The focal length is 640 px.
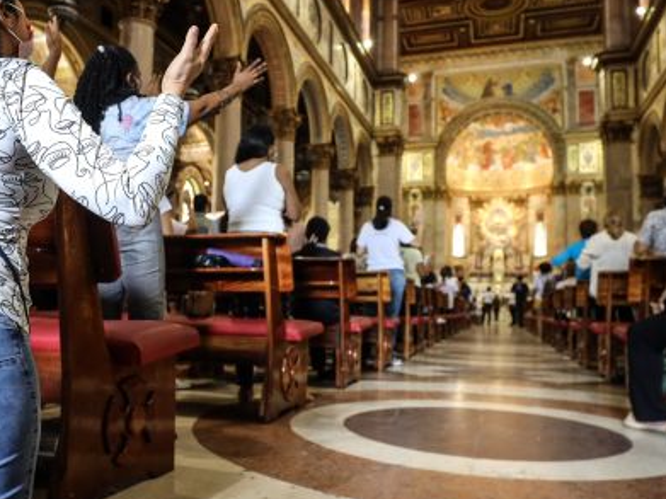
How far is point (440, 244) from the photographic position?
23.9 m

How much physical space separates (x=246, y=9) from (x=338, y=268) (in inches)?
298

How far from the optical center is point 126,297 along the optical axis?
2799 mm

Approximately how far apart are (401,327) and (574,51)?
17869 millimetres

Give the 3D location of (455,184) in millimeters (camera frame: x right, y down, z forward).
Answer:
(4552, -2444, 25175)

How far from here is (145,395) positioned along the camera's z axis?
2.16m

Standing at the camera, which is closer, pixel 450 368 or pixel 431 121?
pixel 450 368

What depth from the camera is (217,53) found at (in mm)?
10424

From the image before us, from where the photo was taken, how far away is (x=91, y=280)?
5.99 ft

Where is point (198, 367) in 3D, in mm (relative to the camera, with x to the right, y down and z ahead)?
(-1233, 1064, 5638)

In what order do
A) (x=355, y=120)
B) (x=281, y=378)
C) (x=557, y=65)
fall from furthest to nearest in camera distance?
(x=557, y=65) > (x=355, y=120) > (x=281, y=378)

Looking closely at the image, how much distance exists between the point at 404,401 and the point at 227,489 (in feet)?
7.54

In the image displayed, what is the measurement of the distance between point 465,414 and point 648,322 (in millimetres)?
1087

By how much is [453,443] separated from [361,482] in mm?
869

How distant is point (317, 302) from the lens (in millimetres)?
4744

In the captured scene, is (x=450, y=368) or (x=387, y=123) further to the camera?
(x=387, y=123)

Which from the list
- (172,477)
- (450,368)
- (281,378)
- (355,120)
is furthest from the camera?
(355,120)

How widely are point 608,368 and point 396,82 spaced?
16493mm

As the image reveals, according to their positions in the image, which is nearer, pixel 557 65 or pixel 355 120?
pixel 355 120

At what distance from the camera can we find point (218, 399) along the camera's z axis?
4.17 m

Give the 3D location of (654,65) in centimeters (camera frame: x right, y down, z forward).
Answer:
(818, -471, 1762)

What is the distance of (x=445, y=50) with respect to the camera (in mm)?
23783

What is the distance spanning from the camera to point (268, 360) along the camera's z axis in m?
3.31
